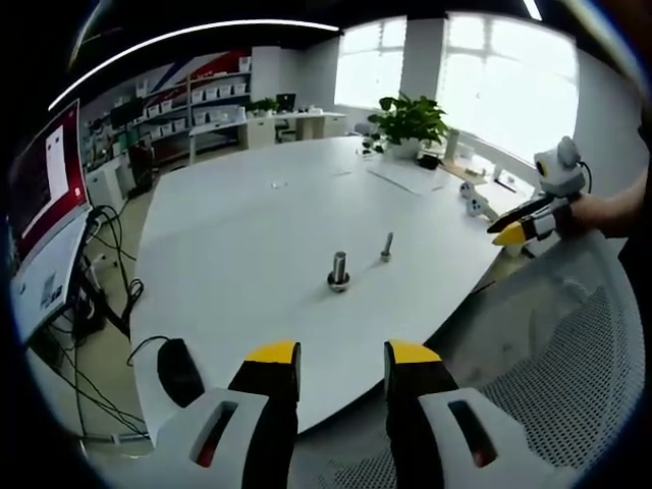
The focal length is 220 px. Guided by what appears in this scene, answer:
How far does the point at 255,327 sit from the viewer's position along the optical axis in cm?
28.5

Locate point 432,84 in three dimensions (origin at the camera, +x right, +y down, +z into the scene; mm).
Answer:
(1334, -2336, 2219)

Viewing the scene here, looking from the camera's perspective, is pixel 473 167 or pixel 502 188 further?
pixel 473 167

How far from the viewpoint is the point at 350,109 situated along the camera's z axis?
12.547 feet

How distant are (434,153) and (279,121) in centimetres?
420.6

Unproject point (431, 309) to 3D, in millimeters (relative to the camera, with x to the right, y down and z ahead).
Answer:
(155, 104, 329)

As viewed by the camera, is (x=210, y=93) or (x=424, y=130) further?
(x=210, y=93)

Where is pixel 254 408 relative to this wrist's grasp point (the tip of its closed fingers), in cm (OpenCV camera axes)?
(-2.5, 0.2, -7.2)

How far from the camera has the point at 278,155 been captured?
0.932m

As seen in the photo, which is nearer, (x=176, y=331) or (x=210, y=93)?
(x=176, y=331)

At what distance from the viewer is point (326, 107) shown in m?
4.313

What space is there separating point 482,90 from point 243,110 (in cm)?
344.3

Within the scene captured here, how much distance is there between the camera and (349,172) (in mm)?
783

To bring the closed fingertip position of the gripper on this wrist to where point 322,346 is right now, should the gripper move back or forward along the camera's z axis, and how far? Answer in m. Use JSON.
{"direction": "forward", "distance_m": 0.149}

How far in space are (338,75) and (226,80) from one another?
2880 millimetres

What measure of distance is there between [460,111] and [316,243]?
2951 mm

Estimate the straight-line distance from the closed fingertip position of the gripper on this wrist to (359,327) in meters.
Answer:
0.191

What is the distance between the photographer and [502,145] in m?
1.843

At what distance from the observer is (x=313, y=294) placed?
341mm

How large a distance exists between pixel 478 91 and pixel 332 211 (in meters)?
2.847

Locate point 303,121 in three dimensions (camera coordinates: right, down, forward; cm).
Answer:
(-67.8, -236.0, 353.5)

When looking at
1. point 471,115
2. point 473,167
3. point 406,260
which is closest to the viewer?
point 406,260

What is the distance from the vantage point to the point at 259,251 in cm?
41.2

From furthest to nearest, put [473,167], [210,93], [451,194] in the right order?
[210,93]
[473,167]
[451,194]

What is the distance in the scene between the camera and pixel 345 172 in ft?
2.559

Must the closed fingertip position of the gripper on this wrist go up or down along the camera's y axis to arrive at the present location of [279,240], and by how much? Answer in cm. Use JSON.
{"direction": "up", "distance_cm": 6.4}

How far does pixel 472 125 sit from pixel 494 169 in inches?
64.34
